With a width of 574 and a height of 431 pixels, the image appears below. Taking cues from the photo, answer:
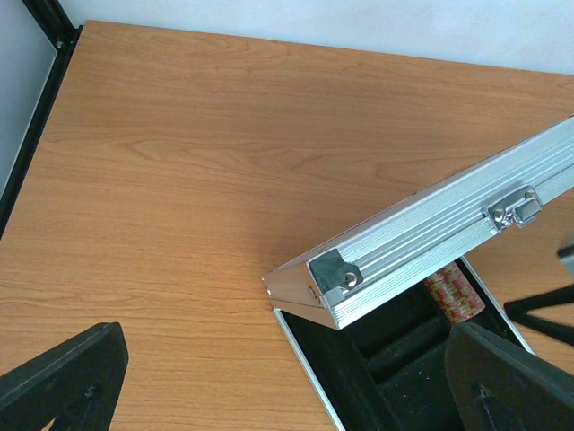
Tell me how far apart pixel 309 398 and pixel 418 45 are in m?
0.488

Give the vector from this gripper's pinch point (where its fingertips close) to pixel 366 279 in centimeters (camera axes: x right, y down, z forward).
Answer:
(3.3, -0.9, 5.0)

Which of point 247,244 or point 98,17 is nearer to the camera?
point 247,244

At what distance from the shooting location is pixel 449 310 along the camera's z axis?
1.165ft

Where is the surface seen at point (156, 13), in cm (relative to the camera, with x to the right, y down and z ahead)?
(-17.8, -28.5, 48.5)

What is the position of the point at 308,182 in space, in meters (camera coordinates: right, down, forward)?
(0.030, -0.042, 0.429)

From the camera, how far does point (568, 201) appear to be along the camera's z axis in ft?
1.471

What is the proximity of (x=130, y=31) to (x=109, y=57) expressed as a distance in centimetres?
5.5

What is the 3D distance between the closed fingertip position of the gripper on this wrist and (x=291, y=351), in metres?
0.281

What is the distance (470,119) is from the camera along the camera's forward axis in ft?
1.587

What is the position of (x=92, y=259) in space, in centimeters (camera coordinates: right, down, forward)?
(-20.6, 4.5, 37.5)

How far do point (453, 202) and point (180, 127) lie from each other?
1.207 feet

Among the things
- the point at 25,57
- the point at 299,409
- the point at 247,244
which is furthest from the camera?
the point at 25,57

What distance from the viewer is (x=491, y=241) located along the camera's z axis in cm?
41.9

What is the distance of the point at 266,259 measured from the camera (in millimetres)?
390

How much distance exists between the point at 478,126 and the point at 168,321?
1.537 ft

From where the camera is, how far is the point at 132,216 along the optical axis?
396mm

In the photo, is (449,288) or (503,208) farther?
(449,288)

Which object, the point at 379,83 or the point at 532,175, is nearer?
the point at 532,175

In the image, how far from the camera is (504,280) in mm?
403

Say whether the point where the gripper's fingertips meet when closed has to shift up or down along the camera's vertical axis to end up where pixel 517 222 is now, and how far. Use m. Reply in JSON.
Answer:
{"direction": "up", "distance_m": 0.032}

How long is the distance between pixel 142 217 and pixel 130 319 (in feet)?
0.364

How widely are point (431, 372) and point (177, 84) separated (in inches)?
17.94

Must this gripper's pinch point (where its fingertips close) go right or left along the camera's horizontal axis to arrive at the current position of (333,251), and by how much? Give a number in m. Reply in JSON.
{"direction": "right", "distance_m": 0.020}

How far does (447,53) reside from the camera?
514 millimetres

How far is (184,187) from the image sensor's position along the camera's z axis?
0.414m

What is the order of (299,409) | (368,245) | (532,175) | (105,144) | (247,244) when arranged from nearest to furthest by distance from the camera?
(368,245) < (532,175) < (299,409) < (247,244) < (105,144)
